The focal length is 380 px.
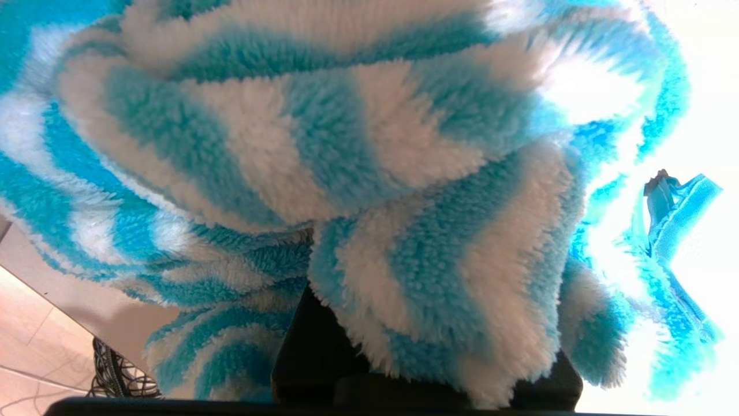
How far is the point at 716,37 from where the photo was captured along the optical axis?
0.110 m

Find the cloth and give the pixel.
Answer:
(346,144)

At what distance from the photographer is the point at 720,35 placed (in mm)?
109
